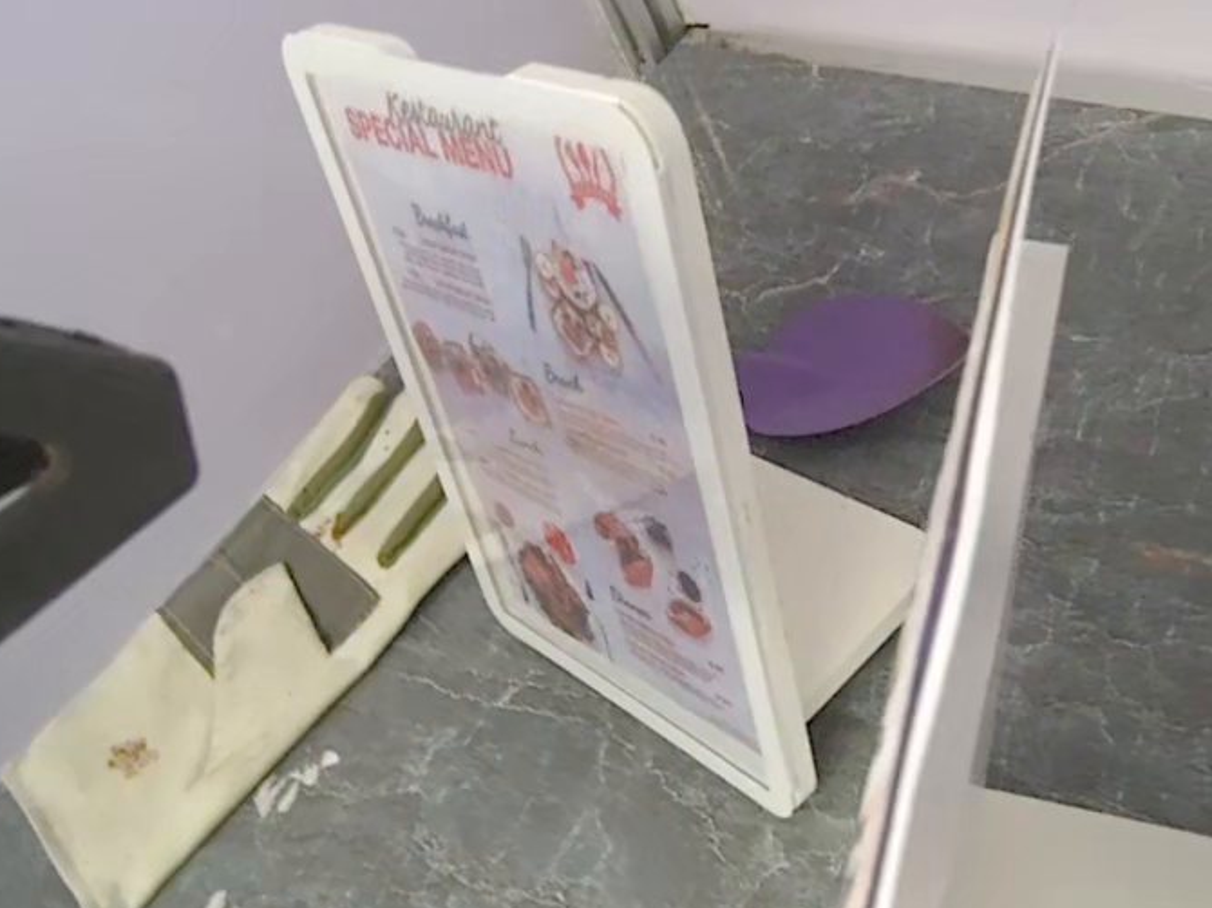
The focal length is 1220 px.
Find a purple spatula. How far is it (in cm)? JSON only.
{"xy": [852, 355], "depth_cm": 49.2}
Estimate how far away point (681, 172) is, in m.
0.264
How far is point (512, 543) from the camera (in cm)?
43.2
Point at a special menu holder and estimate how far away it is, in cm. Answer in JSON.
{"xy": [682, 574], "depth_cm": 35.2}
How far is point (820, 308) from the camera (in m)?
0.520
